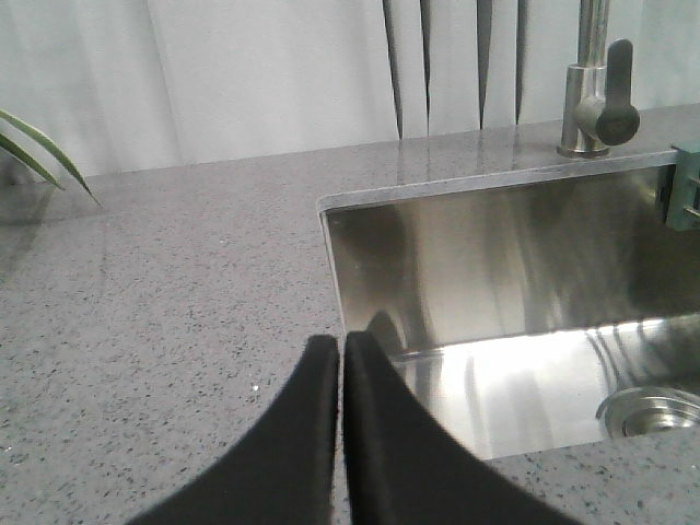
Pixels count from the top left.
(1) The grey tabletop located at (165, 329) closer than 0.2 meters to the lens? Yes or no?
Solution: no
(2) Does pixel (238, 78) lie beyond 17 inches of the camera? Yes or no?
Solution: yes
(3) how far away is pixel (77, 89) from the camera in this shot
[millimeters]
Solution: ~624 millimeters
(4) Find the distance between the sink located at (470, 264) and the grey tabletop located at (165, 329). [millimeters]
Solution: ~344 millimeters
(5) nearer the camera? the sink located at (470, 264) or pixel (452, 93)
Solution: the sink located at (470, 264)
